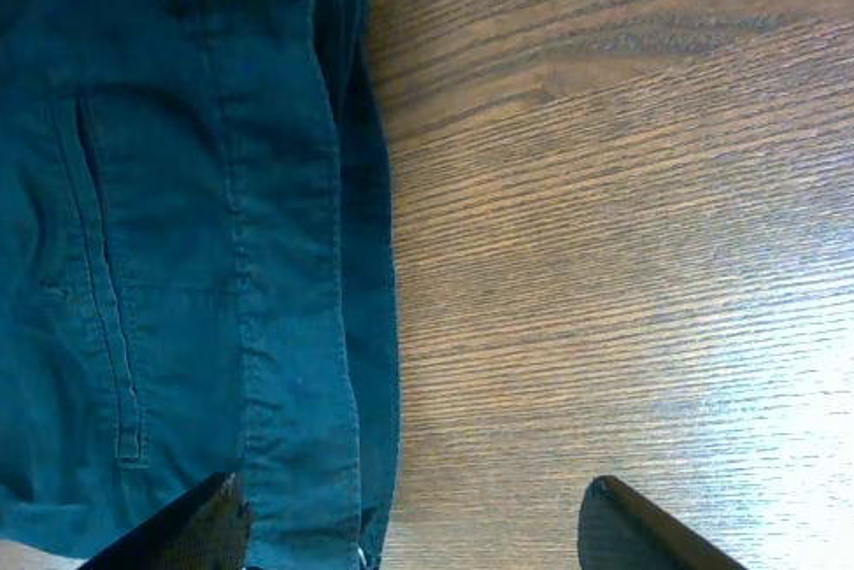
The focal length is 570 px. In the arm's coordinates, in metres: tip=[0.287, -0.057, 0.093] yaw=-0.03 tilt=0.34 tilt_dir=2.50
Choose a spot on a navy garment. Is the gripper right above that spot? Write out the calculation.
Navy garment: at (127, 328)
Where the gripper would land: (500, 327)
Error right in the picture: about -0.141 m
Error up in the picture: about -0.008 m
Picture right, in the arm's axes = (cos(yaw), sin(yaw)) = (cos(-0.03), sin(-0.03)) = (1.000, -0.030)
Picture up, in the arm's axes = (-sin(yaw), cos(yaw)) = (0.030, 1.000)
Move = error right * picture right + error up * picture up = -0.141 * (1.000, -0.030) + (-0.008) * (0.030, 1.000) = (-0.141, -0.004) m
Goal = tip + move = (0.287, -0.057) + (-0.141, -0.004) = (0.146, -0.061) m
Distance to move = sqrt((-0.141)^2 + (-0.004)^2) = 0.141 m
Lined up (within 0.02 m)? 0.141 >= 0.02, so no
